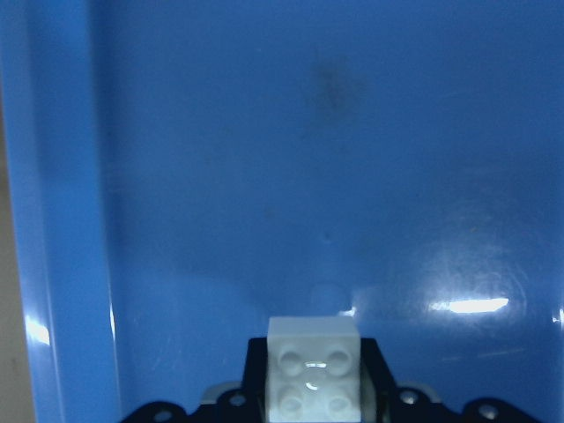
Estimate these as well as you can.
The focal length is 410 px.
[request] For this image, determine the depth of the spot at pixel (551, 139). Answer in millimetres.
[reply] 183
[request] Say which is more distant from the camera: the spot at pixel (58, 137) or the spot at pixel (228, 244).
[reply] spot at pixel (228, 244)
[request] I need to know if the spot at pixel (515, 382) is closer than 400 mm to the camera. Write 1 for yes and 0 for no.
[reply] 1
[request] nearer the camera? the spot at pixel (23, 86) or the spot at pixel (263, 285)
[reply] spot at pixel (23, 86)
